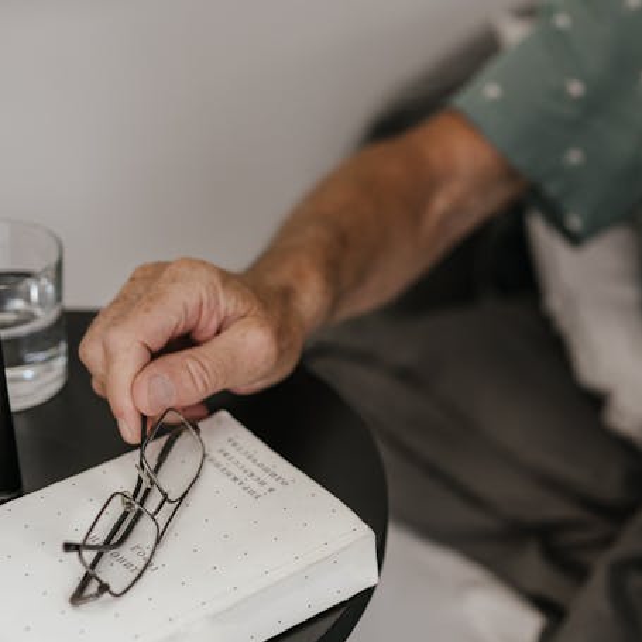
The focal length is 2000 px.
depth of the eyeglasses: 1.16 metres.
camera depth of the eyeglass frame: 1.16 metres.
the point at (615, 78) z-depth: 1.65 metres.
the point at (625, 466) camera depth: 1.73 metres.
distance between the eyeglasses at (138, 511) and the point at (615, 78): 0.65 metres.
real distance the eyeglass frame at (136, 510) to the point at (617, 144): 0.64 metres.
